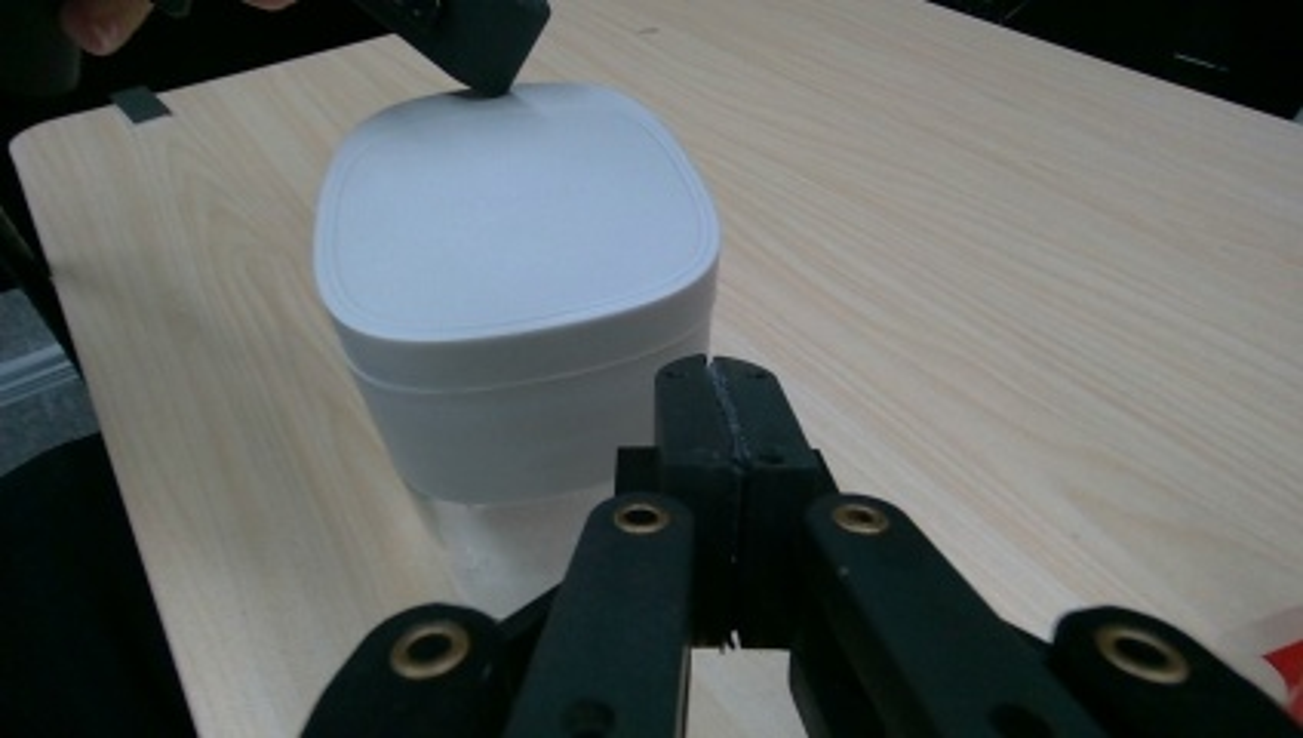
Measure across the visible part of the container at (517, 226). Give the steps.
Physical size ≈ 7.3 cm
Edges: (367, 400), (719, 224)
Size in pixels = sqrt((719 - 367)^2 + (400 - 224)^2) = 394 px
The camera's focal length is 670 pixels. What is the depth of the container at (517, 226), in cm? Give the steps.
Distance = focal length * physical size / size in pixels = 670 * 7.3 / 394 = 12.4 cm
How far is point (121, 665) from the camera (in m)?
0.255
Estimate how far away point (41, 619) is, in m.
0.268
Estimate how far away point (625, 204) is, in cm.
13.1
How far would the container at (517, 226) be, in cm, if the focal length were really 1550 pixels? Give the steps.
Distance = focal length * physical size / size in pixels = 1550 * 7.3 / 394 = 28.7 cm
